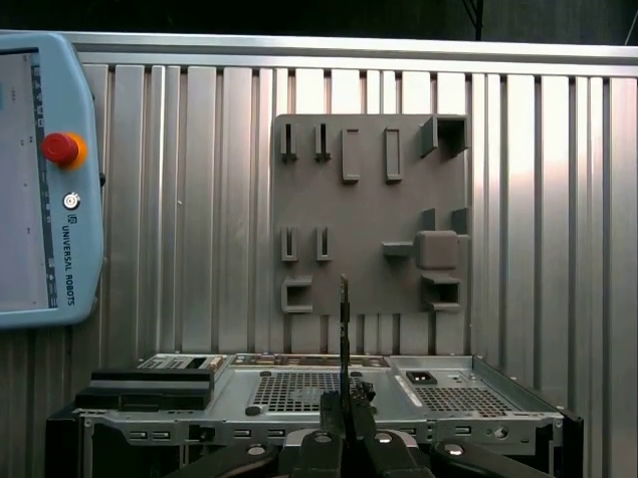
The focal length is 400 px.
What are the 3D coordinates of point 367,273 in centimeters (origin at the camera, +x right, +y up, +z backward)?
(5.2, -3.7, -43.1)

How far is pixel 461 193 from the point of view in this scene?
436mm

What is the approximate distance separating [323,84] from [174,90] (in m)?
0.164

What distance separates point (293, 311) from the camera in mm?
390

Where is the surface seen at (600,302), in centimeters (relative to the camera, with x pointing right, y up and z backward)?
(31.5, -7.1, -44.1)

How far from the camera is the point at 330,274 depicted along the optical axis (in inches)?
16.91

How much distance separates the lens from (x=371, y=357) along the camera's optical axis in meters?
0.417

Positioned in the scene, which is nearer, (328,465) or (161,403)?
(328,465)

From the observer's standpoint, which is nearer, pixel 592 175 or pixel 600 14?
pixel 592 175

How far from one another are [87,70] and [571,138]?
1.782 feet

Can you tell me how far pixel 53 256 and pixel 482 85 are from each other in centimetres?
48.9

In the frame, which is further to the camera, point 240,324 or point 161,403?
point 240,324

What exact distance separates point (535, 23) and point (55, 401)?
5.280ft

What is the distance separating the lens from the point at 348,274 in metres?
0.430

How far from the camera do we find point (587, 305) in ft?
1.445

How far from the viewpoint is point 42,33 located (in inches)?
15.51

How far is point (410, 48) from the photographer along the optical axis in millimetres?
445

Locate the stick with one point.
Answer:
[345,319]
